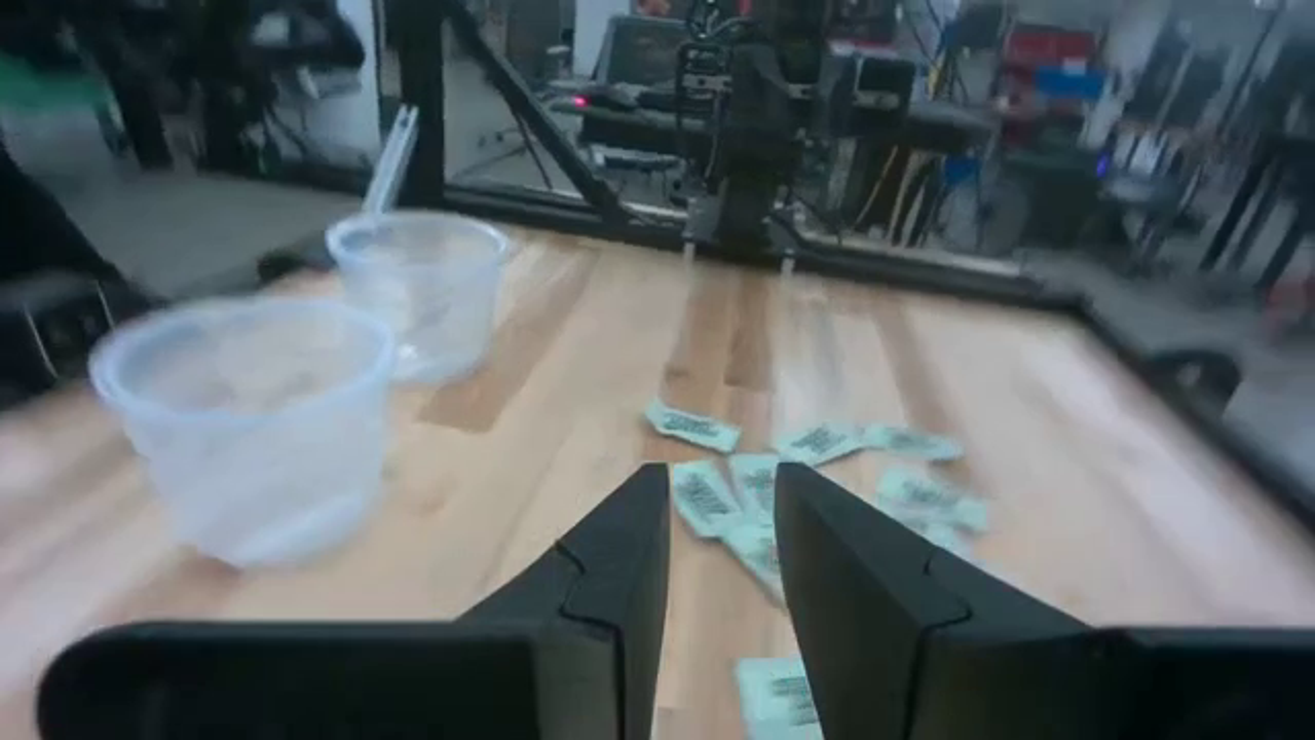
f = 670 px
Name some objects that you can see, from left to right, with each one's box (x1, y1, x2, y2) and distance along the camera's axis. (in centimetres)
clear plastic container: [90, 298, 394, 567], 23.4 cm
clear plastic container: [327, 212, 510, 382], 37.9 cm
green paper packet: [645, 399, 742, 454], 41.4 cm
green paper packet: [670, 460, 744, 539], 35.7 cm
green paper packet: [736, 658, 822, 740], 25.4 cm
green paper packet: [773, 423, 863, 467], 41.7 cm
green paper packet: [863, 425, 964, 462], 43.6 cm
green paper packet: [877, 469, 990, 532], 38.6 cm

